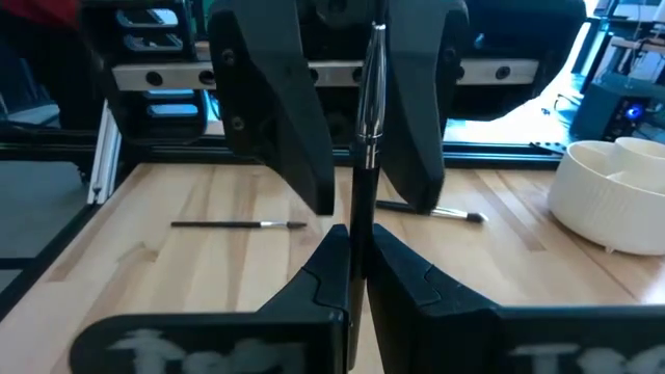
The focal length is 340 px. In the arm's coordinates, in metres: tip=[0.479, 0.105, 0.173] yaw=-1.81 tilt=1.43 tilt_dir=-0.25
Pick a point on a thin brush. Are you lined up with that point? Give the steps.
Thin brush: pixel (364, 125)
Where the gripper would land if it went straight down: (363, 241)
Error right in the picture: about -0.003 m
Error up in the picture: about -0.002 m
Picture right, in the arm's axes = (cos(yaw), sin(yaw)) = (cos(-1.81), sin(-1.81)) = (-0.237, -0.972)
Picture up, in the arm's axes = (-sin(yaw), cos(yaw)) = (0.972, -0.237)
Move = error right * picture right + error up * picture up = -0.003 * (-0.237, -0.972) + (-0.002) * (0.972, -0.237) = (-0.001, 0.003) m
Target = tip + move = (0.479, 0.105) + (-0.001, 0.003) = (0.478, 0.108) m
Length of the move = sqrt((-0.001)^2 + 0.003^2) = 0.003 m
Lined up (within 0.02 m)? 0.003 < 0.02, so yes
